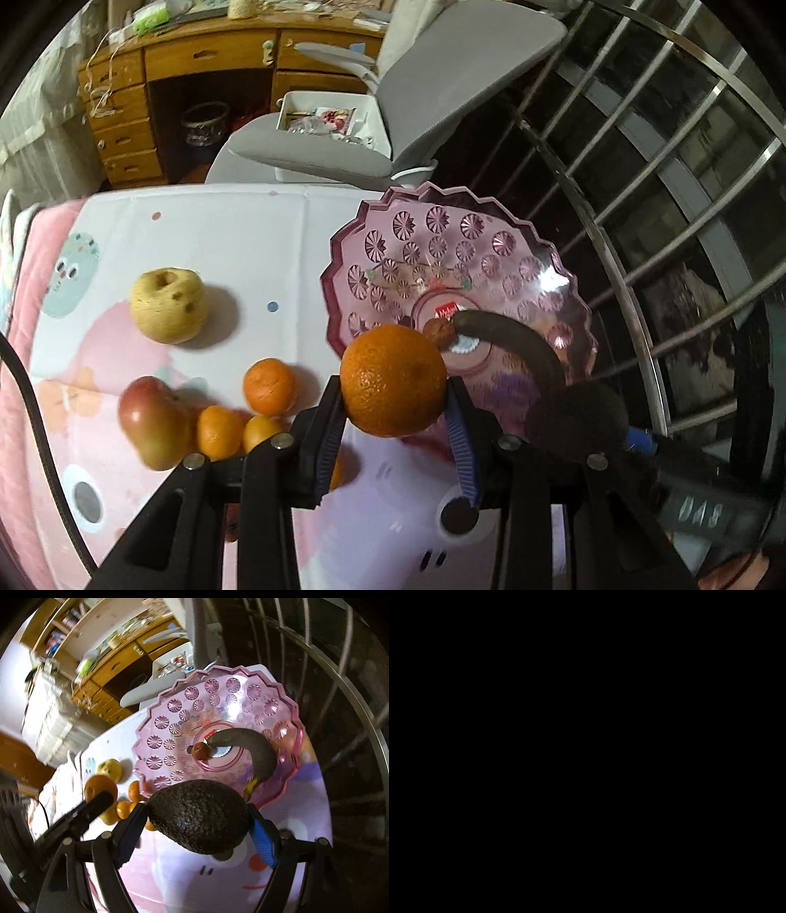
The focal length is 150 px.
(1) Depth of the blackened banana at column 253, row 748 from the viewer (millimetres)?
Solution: 195
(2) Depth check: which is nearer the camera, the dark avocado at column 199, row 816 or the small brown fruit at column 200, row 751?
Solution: dark avocado
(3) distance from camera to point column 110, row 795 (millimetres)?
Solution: 141
